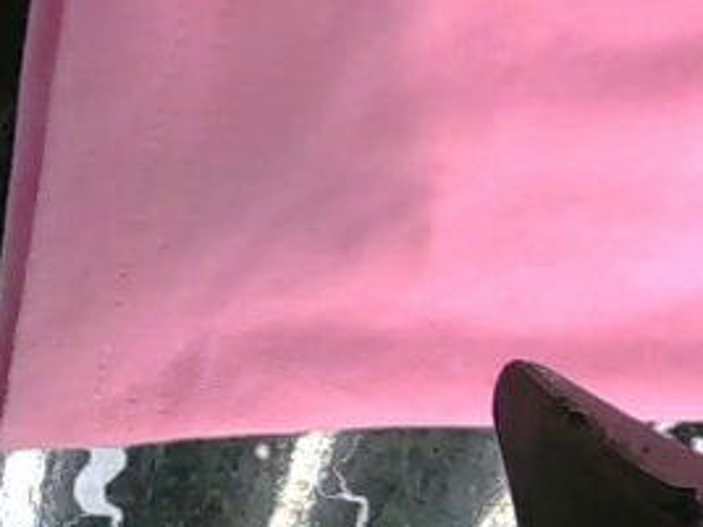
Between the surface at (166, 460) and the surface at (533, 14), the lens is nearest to the surface at (533, 14).
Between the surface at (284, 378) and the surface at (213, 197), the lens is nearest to the surface at (213, 197).
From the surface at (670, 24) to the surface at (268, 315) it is three inches.
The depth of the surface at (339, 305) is seven inches.
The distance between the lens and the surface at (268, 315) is seven inches.
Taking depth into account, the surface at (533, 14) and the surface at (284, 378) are three inches apart.
